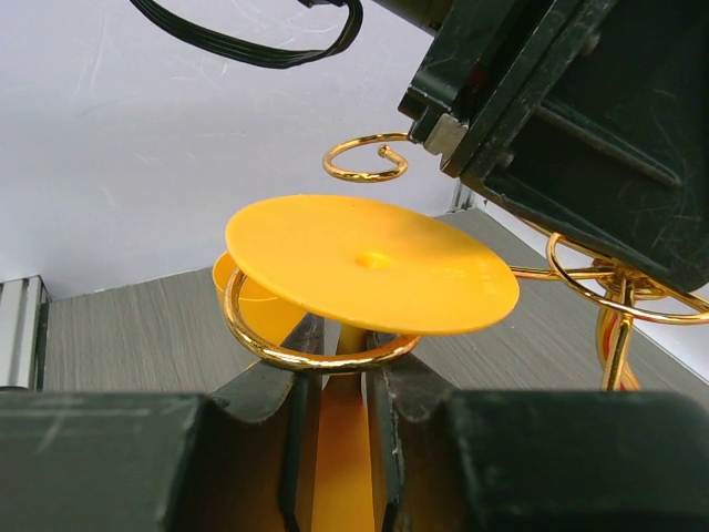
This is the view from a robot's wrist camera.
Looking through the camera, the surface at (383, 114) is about 68.6 cm away.
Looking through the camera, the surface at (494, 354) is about 53.4 cm away.
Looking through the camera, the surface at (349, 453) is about 11.0 cm away.
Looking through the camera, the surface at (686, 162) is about 10.8 cm away.
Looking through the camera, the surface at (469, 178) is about 10.7 cm away.
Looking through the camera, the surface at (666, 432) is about 3.2 cm away.
